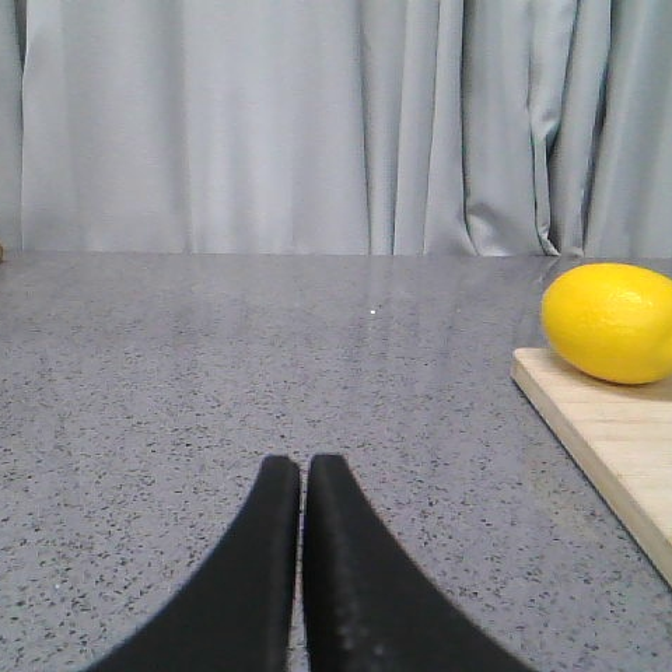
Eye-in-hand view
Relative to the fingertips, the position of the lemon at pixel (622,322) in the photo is higher.
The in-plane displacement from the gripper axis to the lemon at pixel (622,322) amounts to 6.6 inches right and 2.4 inches down.
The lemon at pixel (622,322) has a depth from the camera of 14.2 inches.
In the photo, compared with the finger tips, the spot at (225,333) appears higher.
